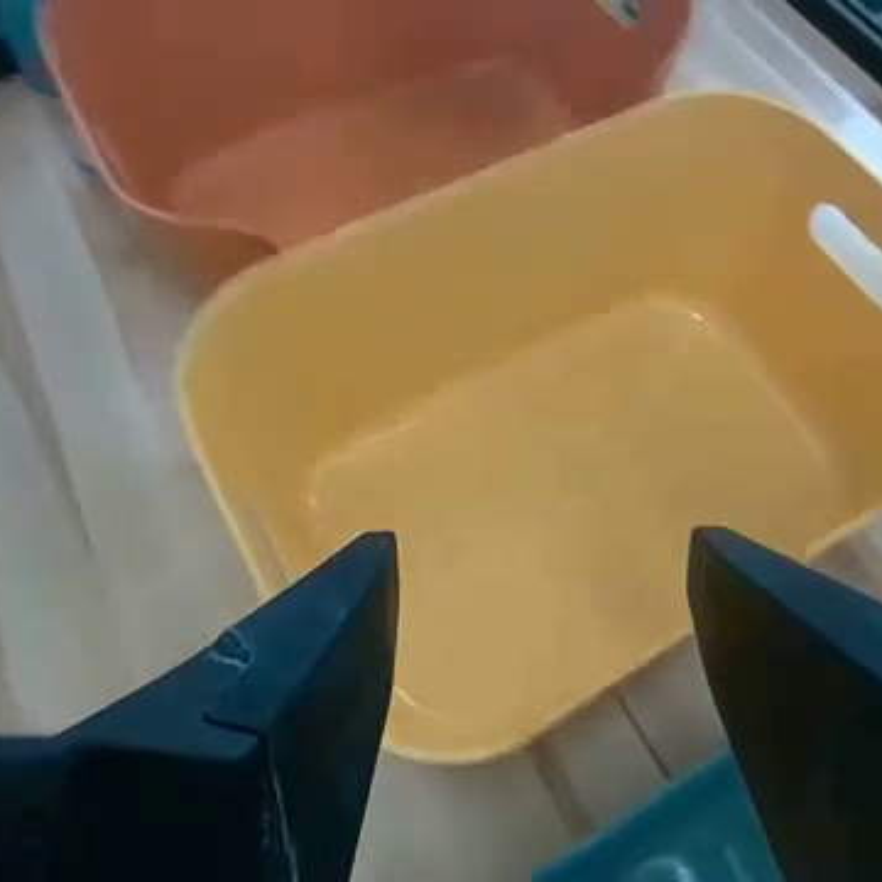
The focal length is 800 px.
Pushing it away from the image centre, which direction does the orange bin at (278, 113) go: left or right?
left
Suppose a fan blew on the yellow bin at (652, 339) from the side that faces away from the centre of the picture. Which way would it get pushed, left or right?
left
